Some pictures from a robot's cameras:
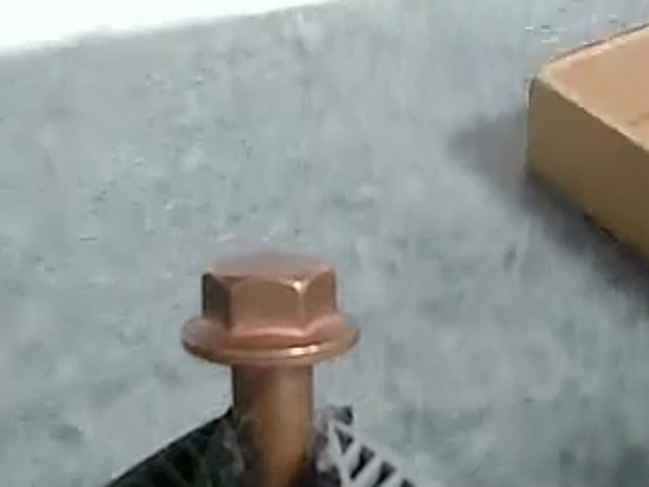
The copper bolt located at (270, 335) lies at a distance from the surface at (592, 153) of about 23.9 centimeters.
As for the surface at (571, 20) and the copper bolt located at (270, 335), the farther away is the surface at (571, 20).
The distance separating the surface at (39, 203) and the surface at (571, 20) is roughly 26.4 centimeters.
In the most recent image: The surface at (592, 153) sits 33.4 centimeters from the camera.
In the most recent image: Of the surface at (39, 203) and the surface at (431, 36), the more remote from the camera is the surface at (431, 36).
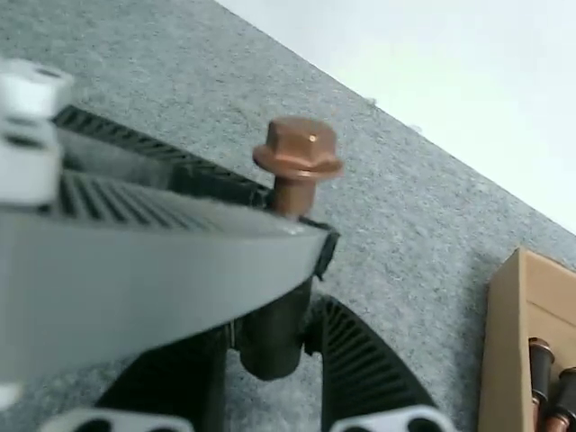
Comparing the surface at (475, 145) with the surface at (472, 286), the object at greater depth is the surface at (475, 145).
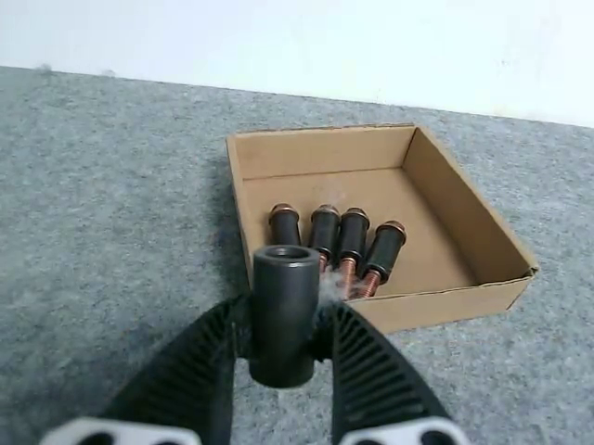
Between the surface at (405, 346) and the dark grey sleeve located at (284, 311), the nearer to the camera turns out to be the dark grey sleeve located at (284, 311).
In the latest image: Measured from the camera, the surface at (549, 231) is 32.4 centimeters away.
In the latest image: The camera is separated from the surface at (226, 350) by 9.7 centimeters.
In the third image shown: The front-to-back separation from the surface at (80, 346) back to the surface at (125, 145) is 13.7 centimeters.
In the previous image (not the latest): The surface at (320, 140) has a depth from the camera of 9.2 centimeters.
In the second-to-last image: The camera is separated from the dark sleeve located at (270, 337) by 10.7 centimeters.
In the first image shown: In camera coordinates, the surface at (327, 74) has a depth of 42.8 centimeters.
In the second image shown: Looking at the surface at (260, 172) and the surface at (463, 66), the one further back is the surface at (463, 66).
